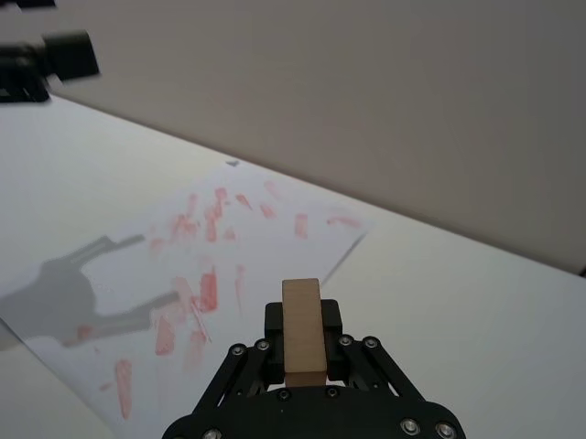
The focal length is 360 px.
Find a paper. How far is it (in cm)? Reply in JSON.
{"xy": [230, 265], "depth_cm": 33.3}
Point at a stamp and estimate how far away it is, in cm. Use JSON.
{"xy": [301, 312], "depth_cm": 15.8}
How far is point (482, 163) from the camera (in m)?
0.343
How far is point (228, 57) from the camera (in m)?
0.415
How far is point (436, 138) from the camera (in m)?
0.350
